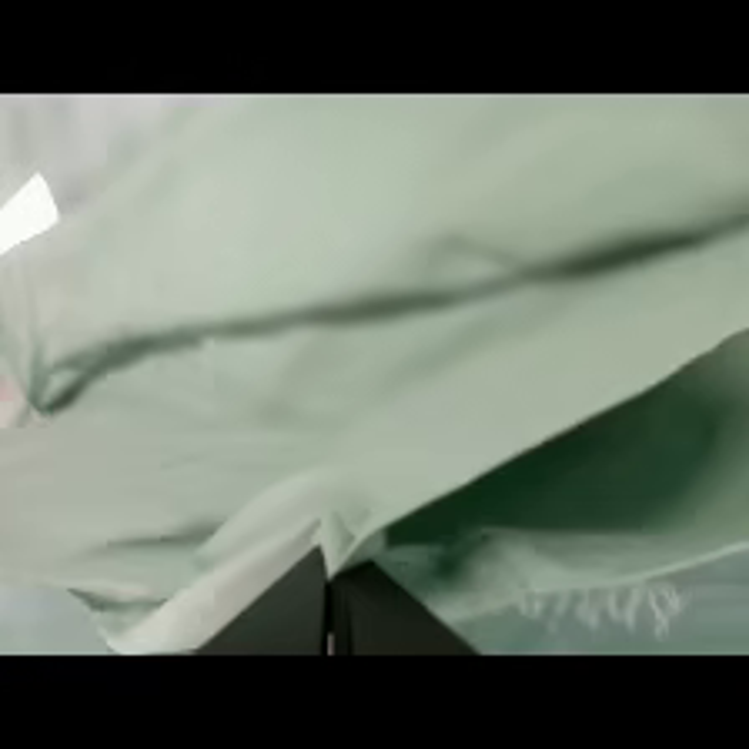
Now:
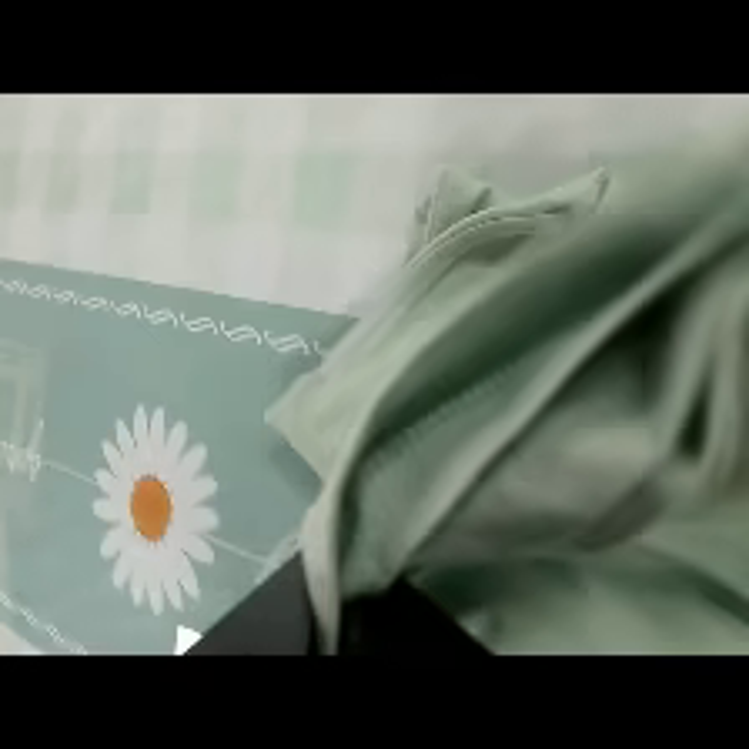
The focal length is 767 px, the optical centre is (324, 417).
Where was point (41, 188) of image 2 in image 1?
out of view
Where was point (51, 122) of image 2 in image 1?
out of view
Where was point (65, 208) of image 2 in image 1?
out of view
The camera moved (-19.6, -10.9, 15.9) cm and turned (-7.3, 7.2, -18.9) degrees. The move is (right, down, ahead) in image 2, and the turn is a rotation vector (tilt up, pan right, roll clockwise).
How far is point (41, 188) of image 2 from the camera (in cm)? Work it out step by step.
In image 1: out of view, so can't triangulate
Depth by eye ≈ 55.8 cm
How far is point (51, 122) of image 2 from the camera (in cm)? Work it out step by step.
In image 1: out of view, so can't triangulate
Depth by eye ≈ 54.9 cm
